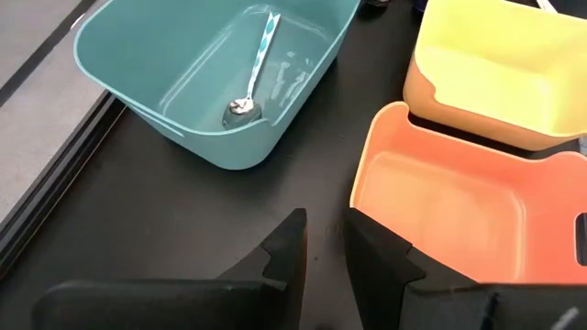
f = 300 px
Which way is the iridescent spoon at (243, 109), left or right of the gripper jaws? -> Left, that's it.
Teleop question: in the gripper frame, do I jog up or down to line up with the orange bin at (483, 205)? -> The gripper should go down.
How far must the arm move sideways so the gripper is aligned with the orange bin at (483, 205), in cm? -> My estimate is 19.2 centimetres to the right.
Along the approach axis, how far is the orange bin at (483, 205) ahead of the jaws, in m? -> 0.190 metres along the approach axis.
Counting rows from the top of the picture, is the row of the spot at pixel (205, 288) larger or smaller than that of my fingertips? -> The row number is larger for the spot at pixel (205, 288).
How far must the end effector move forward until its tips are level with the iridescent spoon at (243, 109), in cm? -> Looks like 25.0 centimetres.
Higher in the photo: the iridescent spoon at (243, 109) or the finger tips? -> In the photo, the iridescent spoon at (243, 109) appears higher than the finger tips.
